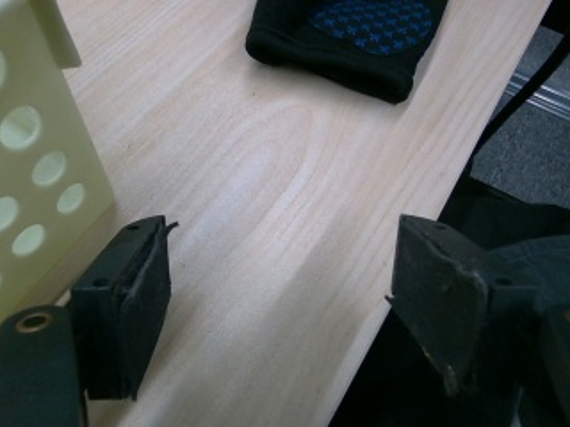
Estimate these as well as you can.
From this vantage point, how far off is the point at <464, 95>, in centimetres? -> 16.8 centimetres or so.
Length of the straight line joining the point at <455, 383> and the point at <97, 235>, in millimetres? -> Roughly 105 millimetres in a straight line.
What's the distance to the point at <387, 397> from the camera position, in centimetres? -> Somewhere near 22.2 centimetres.
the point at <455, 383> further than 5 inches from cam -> no
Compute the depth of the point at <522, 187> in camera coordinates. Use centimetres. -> It's roughly 93.6 centimetres from the lens.
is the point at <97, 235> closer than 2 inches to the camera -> no
